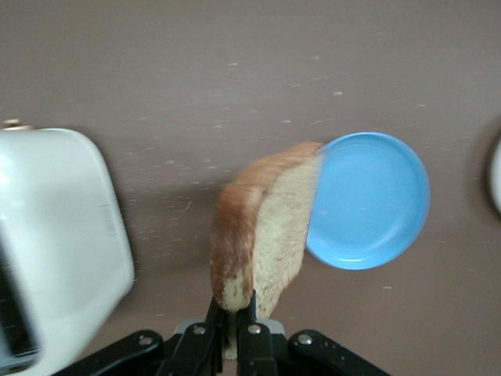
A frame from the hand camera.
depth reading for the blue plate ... 44.3 centimeters
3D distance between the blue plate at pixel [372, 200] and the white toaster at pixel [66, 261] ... 38.4 centimeters
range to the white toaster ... 25.1 centimeters
